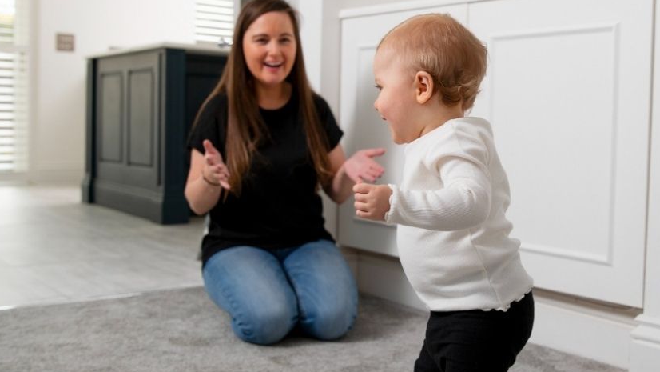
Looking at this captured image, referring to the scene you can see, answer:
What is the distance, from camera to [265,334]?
146cm

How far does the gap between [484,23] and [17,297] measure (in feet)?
3.51

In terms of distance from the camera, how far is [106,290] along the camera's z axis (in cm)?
190

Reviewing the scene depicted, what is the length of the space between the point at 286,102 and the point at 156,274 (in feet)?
2.18

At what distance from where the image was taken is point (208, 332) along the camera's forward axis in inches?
60.2

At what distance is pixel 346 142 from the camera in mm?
1744

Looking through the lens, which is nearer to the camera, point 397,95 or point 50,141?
point 397,95

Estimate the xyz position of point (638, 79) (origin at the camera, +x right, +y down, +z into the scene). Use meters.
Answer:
(0.42, -0.15, 1.20)

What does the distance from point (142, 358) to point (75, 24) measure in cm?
357

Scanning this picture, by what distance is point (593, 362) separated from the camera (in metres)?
1.27

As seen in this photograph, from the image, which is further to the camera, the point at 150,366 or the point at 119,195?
the point at 119,195

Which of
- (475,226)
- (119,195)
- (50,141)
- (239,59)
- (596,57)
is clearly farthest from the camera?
(50,141)

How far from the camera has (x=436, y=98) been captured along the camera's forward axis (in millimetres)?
773

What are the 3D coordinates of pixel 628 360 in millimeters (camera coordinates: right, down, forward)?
(427, 249, 1244)

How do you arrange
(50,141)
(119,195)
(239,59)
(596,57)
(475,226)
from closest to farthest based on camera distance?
(475,226)
(596,57)
(239,59)
(119,195)
(50,141)

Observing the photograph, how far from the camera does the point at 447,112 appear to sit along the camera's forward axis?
0.78 metres

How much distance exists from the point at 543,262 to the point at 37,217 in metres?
2.18

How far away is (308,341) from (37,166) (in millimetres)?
3018

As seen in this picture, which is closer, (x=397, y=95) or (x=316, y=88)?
(x=397, y=95)

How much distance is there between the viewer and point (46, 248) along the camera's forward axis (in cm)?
241

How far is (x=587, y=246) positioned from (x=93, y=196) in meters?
2.78

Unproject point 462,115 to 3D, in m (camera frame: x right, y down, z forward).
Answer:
(0.12, -0.06, 0.80)

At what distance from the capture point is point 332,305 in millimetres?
1496
